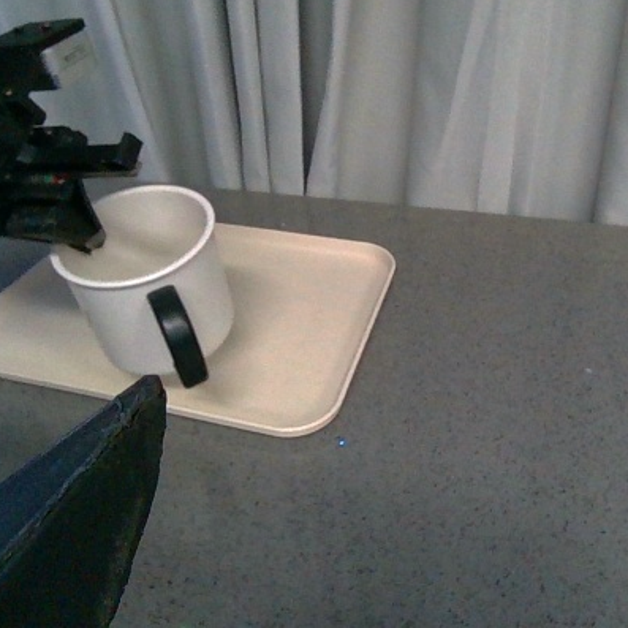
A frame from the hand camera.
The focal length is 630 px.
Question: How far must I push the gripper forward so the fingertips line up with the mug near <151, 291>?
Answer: 225 mm

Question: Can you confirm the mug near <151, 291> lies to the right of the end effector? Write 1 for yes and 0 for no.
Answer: 0

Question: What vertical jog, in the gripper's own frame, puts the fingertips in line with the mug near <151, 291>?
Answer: down by 128 mm

